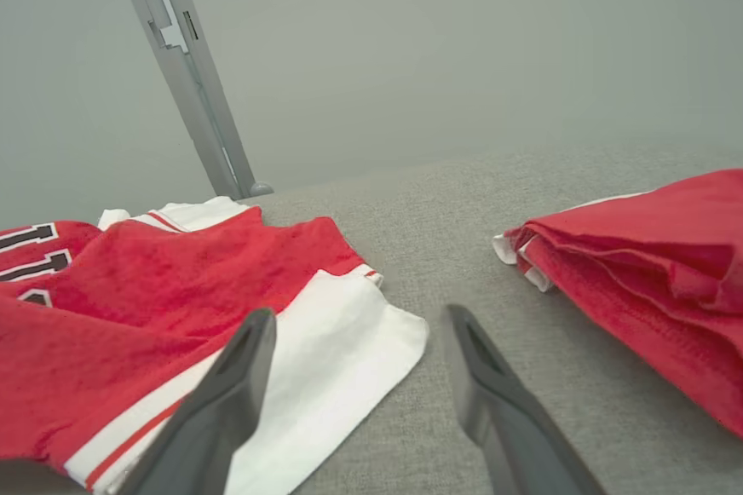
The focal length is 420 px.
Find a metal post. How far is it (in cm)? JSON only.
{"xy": [195, 91], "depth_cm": 61.9}
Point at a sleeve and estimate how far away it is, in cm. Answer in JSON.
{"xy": [325, 356], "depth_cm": 18.8}
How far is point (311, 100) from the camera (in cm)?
63.3
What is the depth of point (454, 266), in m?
0.24
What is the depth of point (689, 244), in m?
0.13
